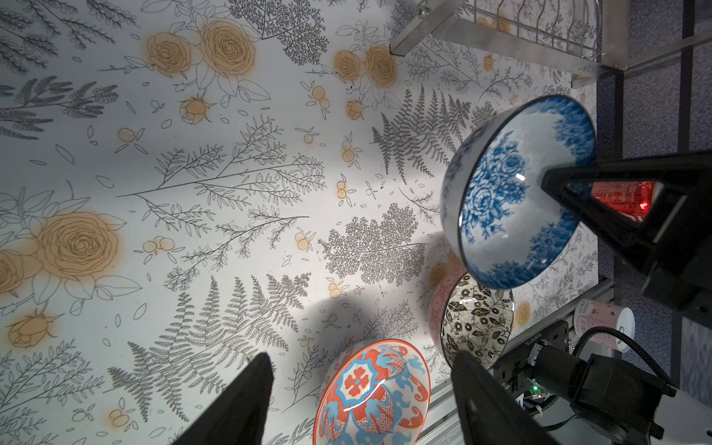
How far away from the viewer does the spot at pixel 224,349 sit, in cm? 21.5
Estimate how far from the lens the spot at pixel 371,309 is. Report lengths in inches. 11.0
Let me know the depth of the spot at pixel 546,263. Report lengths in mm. 193
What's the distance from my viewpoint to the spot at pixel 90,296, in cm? 17.5
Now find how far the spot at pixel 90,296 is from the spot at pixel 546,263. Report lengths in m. 0.334
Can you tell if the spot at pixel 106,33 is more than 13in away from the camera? no
